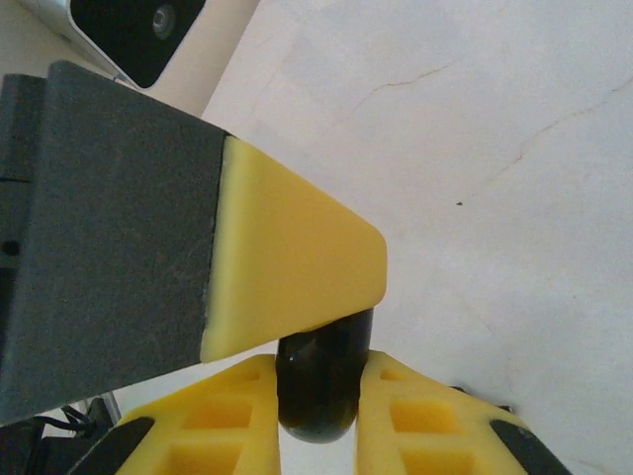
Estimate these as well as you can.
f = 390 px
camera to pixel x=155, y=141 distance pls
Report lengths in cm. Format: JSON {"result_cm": 5.8}
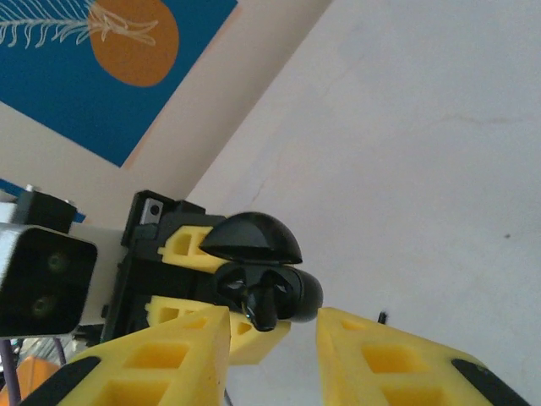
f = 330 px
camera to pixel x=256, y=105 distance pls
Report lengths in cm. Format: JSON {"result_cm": 68.5}
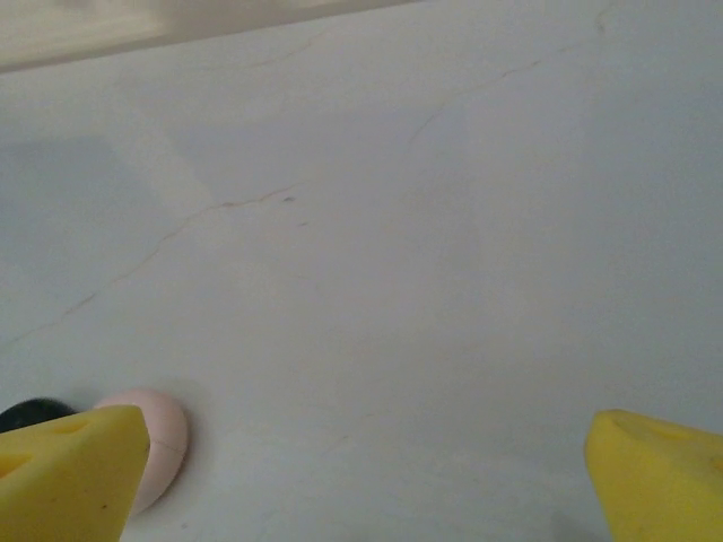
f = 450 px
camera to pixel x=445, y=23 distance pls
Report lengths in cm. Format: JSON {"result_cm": 33.0}
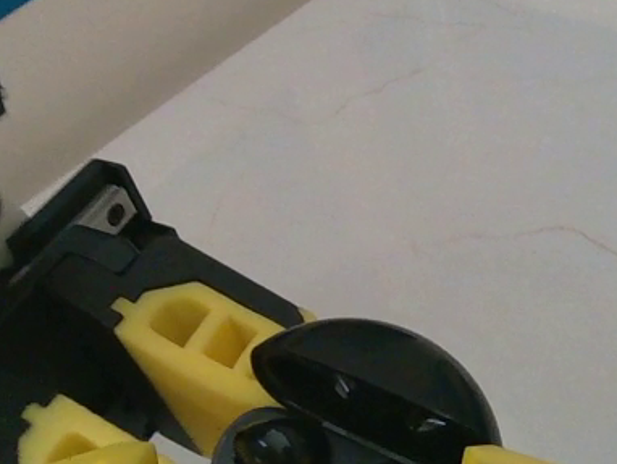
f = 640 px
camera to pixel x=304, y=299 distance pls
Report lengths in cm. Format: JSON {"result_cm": 41.3}
